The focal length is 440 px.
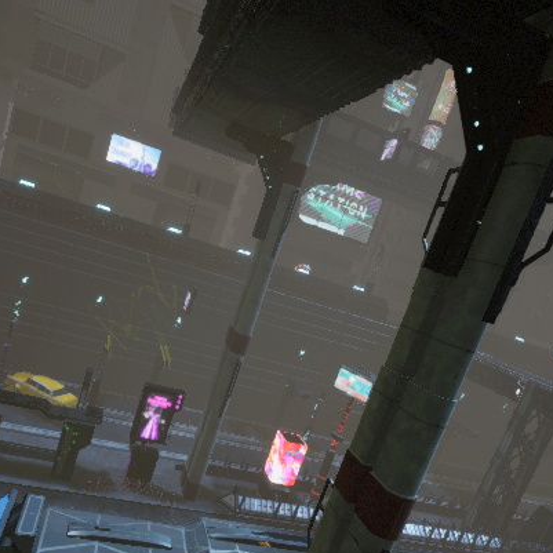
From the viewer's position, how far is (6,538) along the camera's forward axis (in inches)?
435

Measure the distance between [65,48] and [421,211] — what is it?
38775mm

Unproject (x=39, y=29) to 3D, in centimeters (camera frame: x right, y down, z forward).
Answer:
(-2337, -2388, 4352)

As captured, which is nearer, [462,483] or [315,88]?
[315,88]

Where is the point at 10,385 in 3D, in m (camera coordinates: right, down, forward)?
(-18.31, 7.47, 27.50)

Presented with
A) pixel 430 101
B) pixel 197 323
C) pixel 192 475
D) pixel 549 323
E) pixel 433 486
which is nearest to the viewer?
pixel 192 475

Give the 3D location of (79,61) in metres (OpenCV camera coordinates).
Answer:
(-20.07, -21.41, 45.01)

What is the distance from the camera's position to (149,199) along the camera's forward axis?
4831cm

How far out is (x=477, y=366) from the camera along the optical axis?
35300 mm

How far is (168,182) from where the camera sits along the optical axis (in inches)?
1925

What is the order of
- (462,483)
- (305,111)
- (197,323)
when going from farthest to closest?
(462,483) > (197,323) > (305,111)

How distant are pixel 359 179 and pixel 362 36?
1166 inches

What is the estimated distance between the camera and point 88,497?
67.9 feet

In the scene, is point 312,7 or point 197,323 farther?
point 197,323

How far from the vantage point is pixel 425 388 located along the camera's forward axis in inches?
397

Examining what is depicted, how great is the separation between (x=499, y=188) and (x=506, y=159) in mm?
625

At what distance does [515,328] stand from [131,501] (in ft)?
183

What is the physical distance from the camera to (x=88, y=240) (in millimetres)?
32704

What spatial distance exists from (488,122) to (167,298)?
28.8 m

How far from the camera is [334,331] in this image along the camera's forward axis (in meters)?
40.6

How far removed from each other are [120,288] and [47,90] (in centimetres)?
2607

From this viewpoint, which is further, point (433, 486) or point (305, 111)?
point (433, 486)

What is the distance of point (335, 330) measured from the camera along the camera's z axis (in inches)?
1608
